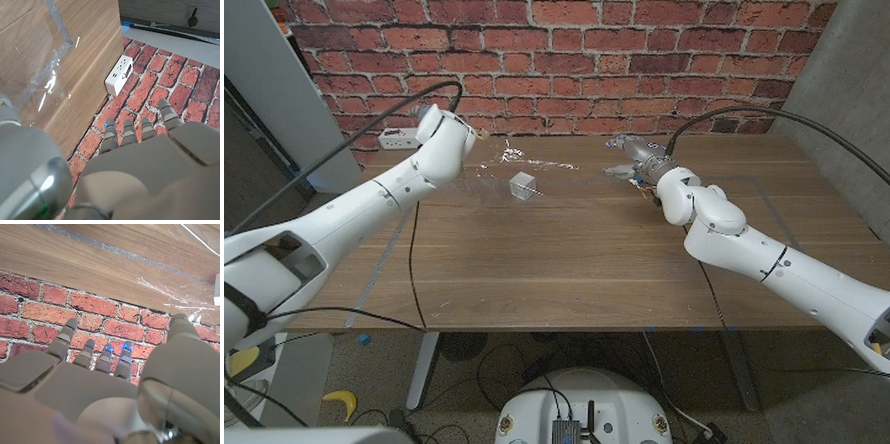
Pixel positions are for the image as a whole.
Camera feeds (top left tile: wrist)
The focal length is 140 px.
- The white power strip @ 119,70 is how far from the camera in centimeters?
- 51.4 cm
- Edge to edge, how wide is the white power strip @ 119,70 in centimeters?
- 7.3 cm
